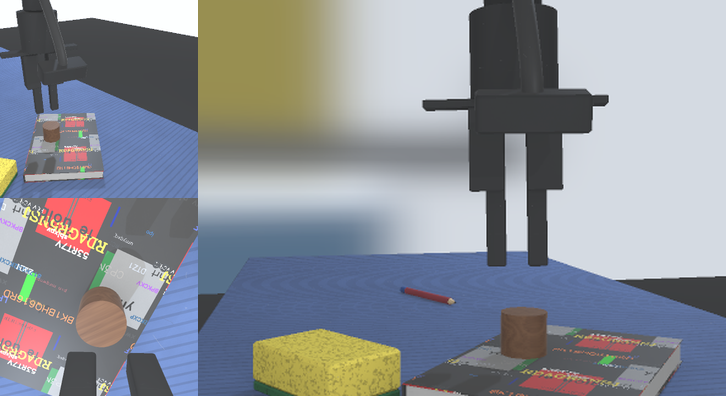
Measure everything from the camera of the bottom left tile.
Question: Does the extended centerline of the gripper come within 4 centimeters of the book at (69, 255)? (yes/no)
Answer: No

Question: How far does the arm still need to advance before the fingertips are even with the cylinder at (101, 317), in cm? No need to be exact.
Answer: 3 centimeters

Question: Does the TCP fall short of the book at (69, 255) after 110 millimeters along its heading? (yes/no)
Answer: No

